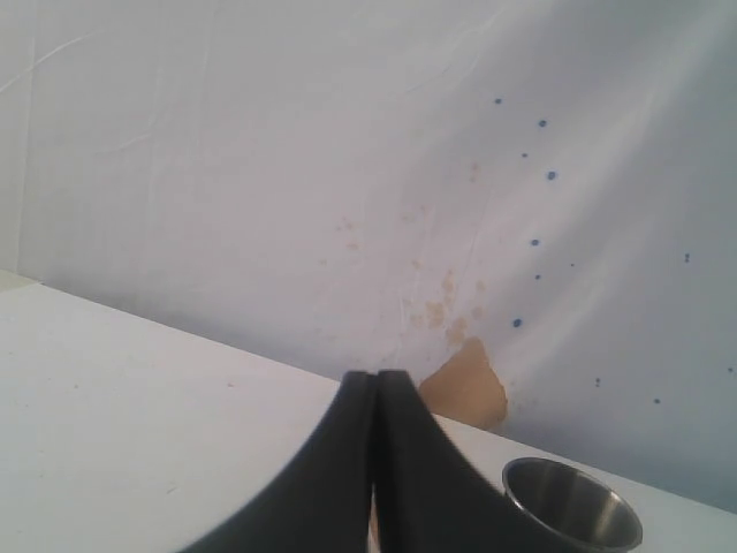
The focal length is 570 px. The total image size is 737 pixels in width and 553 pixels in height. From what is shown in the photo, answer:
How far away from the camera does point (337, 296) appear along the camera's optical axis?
73.6cm

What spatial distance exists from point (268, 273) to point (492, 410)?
0.337m

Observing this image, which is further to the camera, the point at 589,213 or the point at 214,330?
the point at 214,330

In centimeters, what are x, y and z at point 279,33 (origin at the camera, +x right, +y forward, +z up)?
(-10.7, 69.5, 26.4)

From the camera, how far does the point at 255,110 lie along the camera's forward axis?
0.716 m

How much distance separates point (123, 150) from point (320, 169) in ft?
0.882

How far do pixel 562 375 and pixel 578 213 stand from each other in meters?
0.199

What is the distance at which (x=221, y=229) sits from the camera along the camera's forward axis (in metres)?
0.751

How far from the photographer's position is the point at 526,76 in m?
0.657

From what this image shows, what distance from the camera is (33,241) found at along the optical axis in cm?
80.4

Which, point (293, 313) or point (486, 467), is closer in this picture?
point (486, 467)

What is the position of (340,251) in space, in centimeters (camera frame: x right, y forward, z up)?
(-3.5, 72.6, -0.1)

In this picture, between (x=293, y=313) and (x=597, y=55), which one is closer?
(x=597, y=55)

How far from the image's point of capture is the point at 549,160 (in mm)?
667

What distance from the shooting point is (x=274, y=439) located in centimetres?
56.1

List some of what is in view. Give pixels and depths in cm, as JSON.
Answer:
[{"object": "tumbler", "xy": [572, 507], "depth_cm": 38.9}]

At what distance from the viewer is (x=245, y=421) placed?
58.1cm

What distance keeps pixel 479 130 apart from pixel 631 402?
37.6 centimetres
